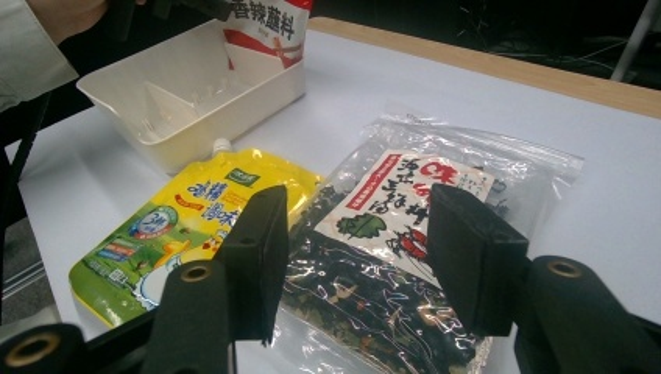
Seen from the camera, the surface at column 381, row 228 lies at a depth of 24.7 cm.
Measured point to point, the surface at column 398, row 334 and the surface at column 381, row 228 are 7.6 cm apart.
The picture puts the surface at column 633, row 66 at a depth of 144.8 cm.
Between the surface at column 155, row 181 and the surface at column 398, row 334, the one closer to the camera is the surface at column 398, row 334.
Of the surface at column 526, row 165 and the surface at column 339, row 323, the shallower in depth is the surface at column 339, row 323.
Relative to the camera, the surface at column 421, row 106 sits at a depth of 40.0 cm.
